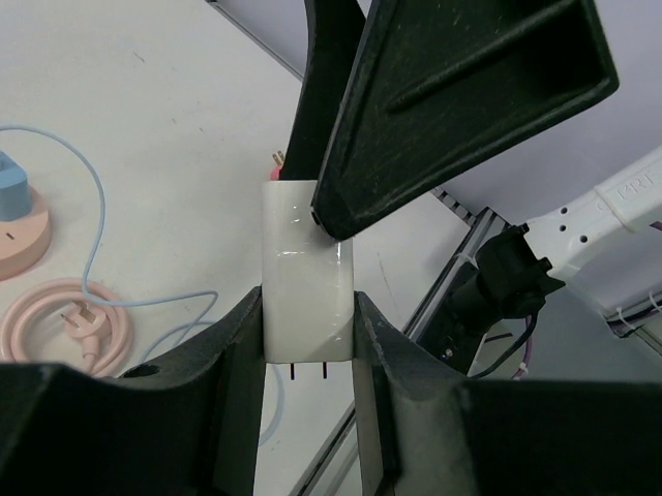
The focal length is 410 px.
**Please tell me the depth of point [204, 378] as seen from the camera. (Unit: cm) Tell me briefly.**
Looks like 7.1 centimetres.

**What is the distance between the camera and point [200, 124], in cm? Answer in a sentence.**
Point [200, 124] sits about 54.9 centimetres away.

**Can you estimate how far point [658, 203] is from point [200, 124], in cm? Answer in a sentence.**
I get 52.0 centimetres.

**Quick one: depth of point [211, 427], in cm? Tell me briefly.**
Around 7.5 centimetres.

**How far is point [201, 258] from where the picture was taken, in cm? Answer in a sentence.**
Its depth is about 42.6 centimetres.

